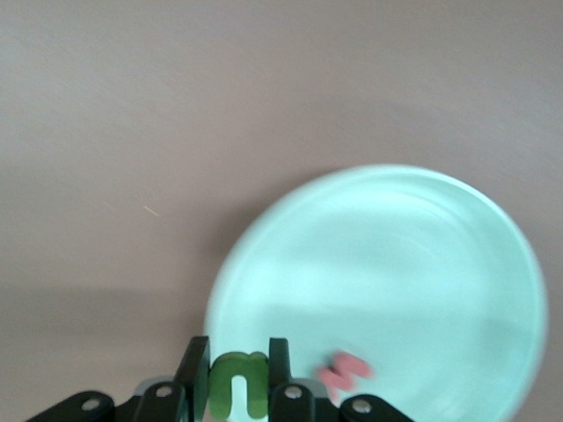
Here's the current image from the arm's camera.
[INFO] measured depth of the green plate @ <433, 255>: 24.9 cm
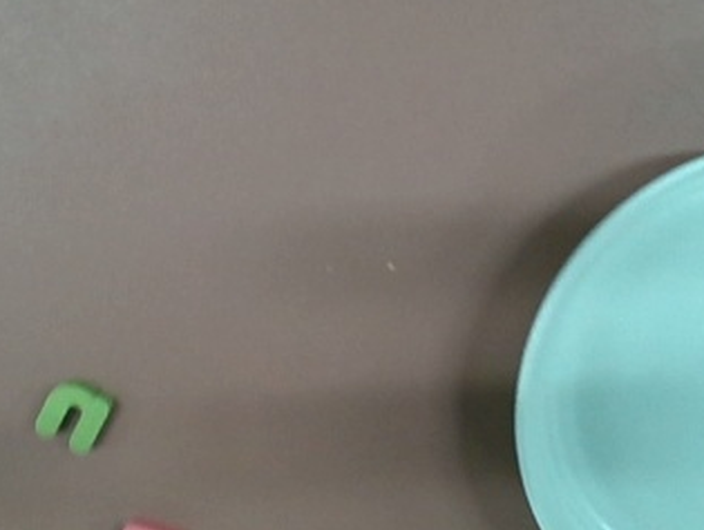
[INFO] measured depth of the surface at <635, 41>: 32.4 cm
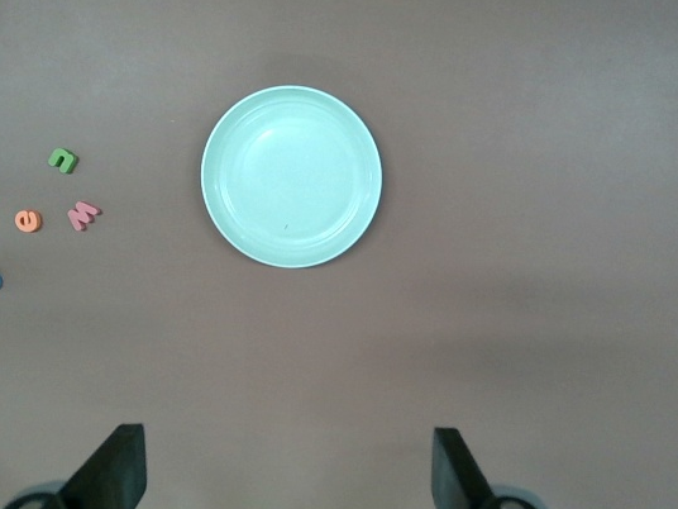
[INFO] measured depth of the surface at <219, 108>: 54.6 cm
